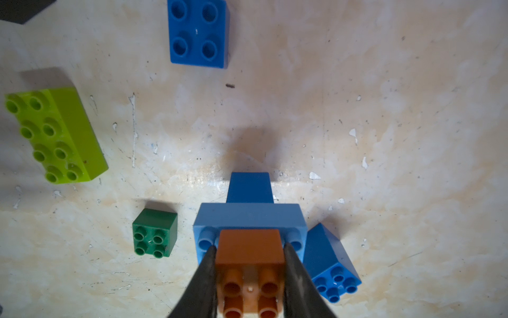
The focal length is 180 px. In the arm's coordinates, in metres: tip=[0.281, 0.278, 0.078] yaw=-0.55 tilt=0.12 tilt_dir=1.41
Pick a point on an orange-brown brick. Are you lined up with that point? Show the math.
Orange-brown brick: pixel (249, 259)
Where the gripper would land: (249, 254)
Error right in the image ≈ 0.001 m
Error up in the image ≈ 0.012 m (measured in the arm's xy plane; from this camera angle, the point appears below the landing spot)
Image right, in the arm's axes = (cos(yaw), sin(yaw)) = (cos(-0.55), sin(-0.55)) = (0.853, -0.523)
Image up, in the arm's axes = (-sin(yaw), cos(yaw)) = (0.523, 0.853)
Move = error right · image right + error up · image up = 0.001 · (0.853, -0.523) + 0.012 · (0.523, 0.853) = (0.007, 0.010) m
Target = tip + move = (0.281, 0.278) + (0.007, 0.010) = (0.288, 0.288) m
Distance to move = √(0.007² + 0.010²) = 0.012 m
Lined up (within 0.02 m)? 0.012 < 0.02, so yes
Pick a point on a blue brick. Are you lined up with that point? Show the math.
Blue brick: pixel (198, 19)
Where the gripper would land: (249, 254)
Error right in the image ≈ -0.032 m
Error up in the image ≈ 0.111 m
Image right, in the arm's axes = (cos(yaw), sin(yaw)) = (cos(-0.55), sin(-0.55)) = (0.853, -0.523)
Image up, in the arm's axes = (-sin(yaw), cos(yaw)) = (0.523, 0.853)
Move = error right · image right + error up · image up = -0.032 · (0.853, -0.523) + 0.111 · (0.523, 0.853) = (0.031, 0.111) m
Target = tip + move = (0.281, 0.278) + (0.031, 0.111) = (0.312, 0.389) m
Distance to move = √(0.031² + 0.111²) = 0.115 m
Lined up (within 0.02 m)? 0.115 ≥ 0.02, so no
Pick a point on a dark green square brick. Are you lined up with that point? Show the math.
Dark green square brick: pixel (154, 225)
Where the gripper would land: (249, 254)
Error right in the image ≈ -0.084 m
Error up in the image ≈ -0.028 m (measured in the arm's xy plane; from this camera angle, the point appears above the landing spot)
Image right, in the arm's axes = (cos(yaw), sin(yaw)) = (cos(-0.55), sin(-0.55)) = (0.853, -0.523)
Image up, in the arm's axes = (-sin(yaw), cos(yaw)) = (0.523, 0.853)
Move = error right · image right + error up · image up = -0.084 · (0.853, -0.523) + (-0.028) · (0.523, 0.853) = (-0.086, 0.020) m
Target = tip + move = (0.281, 0.278) + (-0.086, 0.020) = (0.195, 0.298) m
Distance to move = √((-0.086)² + 0.020²) = 0.088 m
Lined up (within 0.02 m)? 0.088 ≥ 0.02, so no
